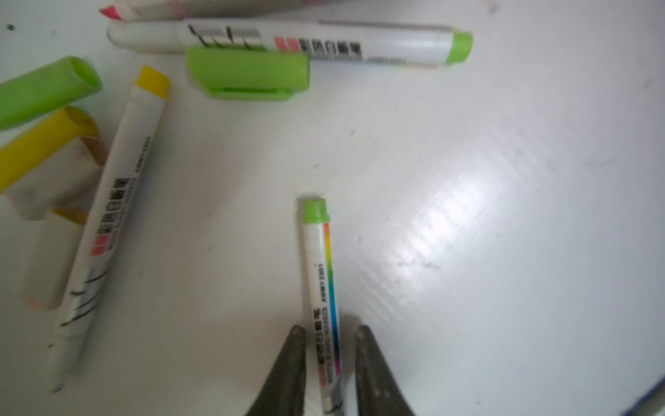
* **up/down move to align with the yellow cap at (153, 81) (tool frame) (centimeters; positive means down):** -9
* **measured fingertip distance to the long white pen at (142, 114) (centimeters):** 11
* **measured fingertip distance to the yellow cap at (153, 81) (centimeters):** 11
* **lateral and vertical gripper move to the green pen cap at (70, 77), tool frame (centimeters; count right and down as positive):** -9, -9
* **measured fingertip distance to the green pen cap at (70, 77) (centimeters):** 13
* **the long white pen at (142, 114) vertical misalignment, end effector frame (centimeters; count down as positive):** -8
